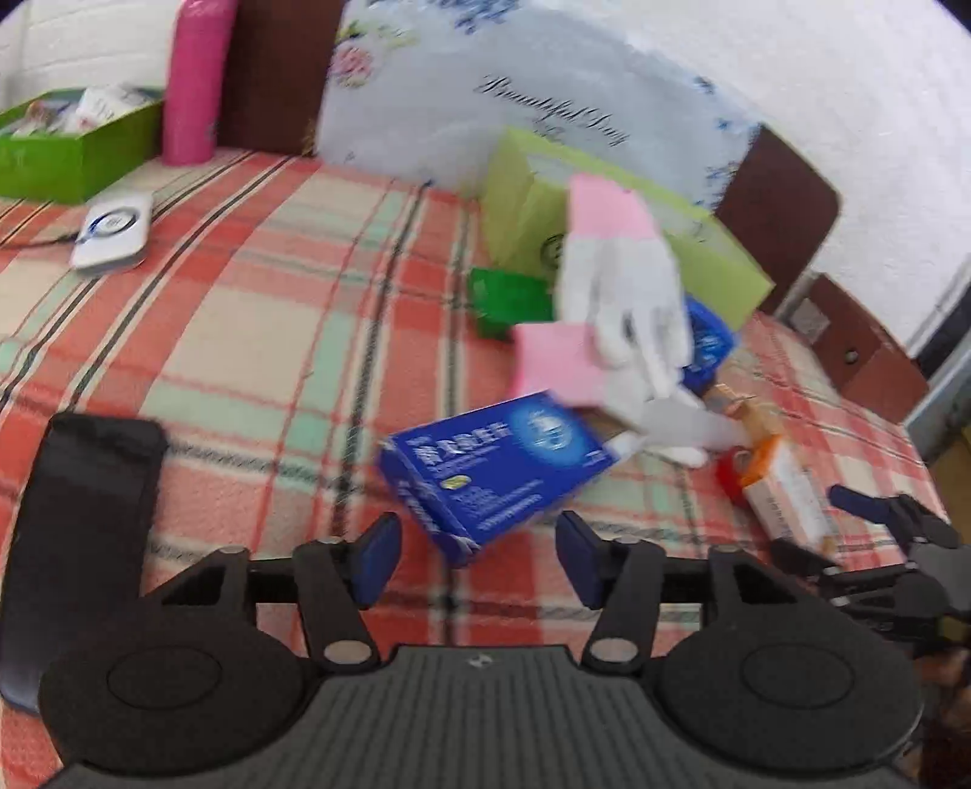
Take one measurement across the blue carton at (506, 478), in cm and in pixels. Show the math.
Actual size ≈ 5.4 cm
Edges: (463, 413), (531, 515)
Size in the image = √((531 - 463)² + (515 - 413)²) = 123 px
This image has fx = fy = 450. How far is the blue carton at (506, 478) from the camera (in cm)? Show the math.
Distance = focal length · actual size / size in the image = 450 · 5.4 / 123 = 19.8 cm
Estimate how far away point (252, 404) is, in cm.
20.5
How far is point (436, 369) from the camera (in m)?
0.267
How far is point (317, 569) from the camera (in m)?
0.085
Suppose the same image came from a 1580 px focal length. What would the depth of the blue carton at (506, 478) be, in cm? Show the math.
Distance = focal length · actual size / size in the image = 1580 · 5.4 / 123 = 69.4 cm
